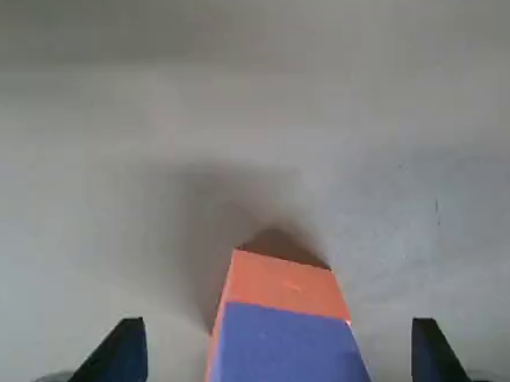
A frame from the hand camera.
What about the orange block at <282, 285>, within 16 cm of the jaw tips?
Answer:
Yes.
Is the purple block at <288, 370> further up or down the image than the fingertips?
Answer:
Down.
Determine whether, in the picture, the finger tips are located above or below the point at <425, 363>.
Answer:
Above.
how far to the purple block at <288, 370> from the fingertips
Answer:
roughly 0.020 m
